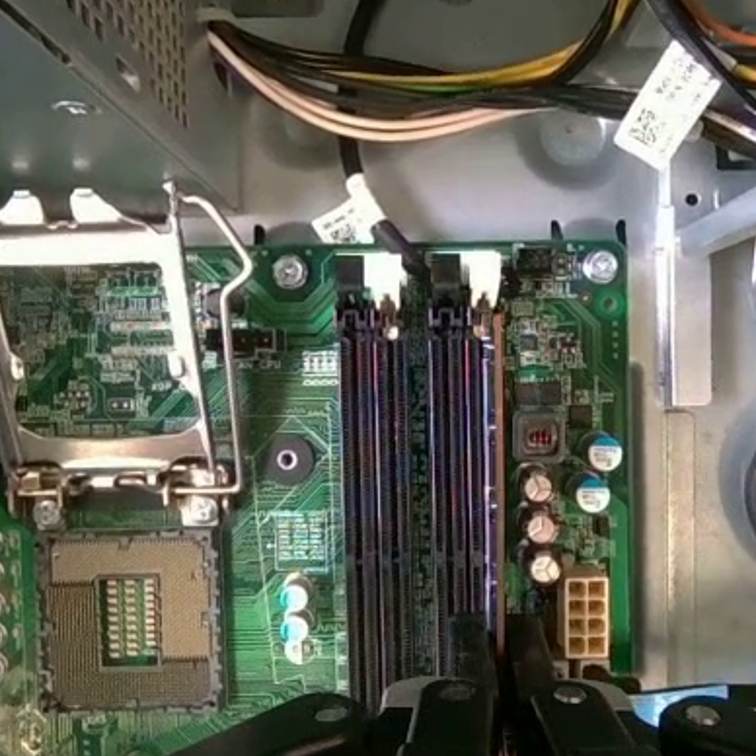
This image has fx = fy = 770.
If this photo were mirrored horizontally, which would appear on the left, the ram or the open processor socket?
the ram
After rotating the frame by 180°, which direction from the open processor socket, left or right, would you look to find the ram?
left
